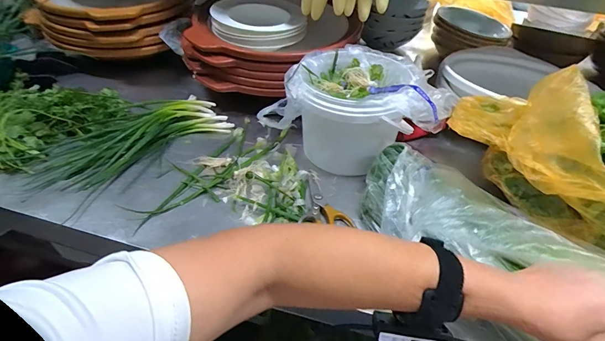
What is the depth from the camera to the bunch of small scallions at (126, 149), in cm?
62.7
